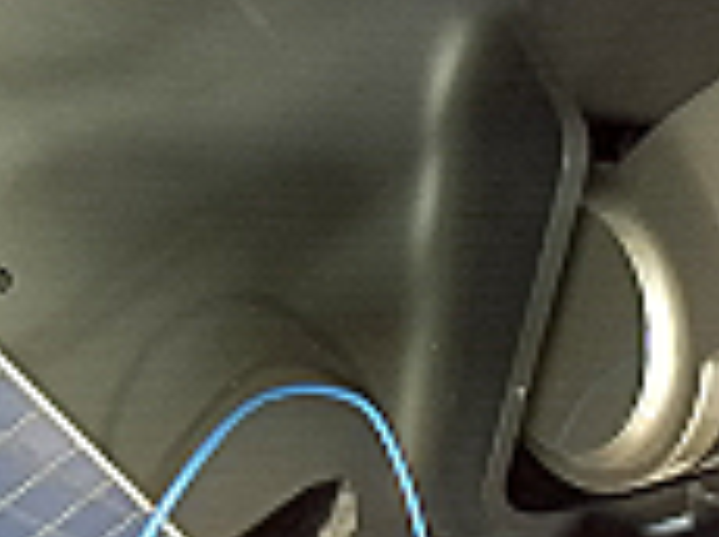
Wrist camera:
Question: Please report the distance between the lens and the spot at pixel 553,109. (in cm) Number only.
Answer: 18.6

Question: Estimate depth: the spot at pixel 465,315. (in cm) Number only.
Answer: 21.8

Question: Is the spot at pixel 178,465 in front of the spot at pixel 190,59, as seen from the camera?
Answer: no

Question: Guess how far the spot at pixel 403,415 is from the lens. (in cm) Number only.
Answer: 23.4

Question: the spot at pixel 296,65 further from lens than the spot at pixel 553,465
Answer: no

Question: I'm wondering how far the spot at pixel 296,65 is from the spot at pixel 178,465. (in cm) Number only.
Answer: 14.6

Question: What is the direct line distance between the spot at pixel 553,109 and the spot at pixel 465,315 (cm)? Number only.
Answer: 8.2

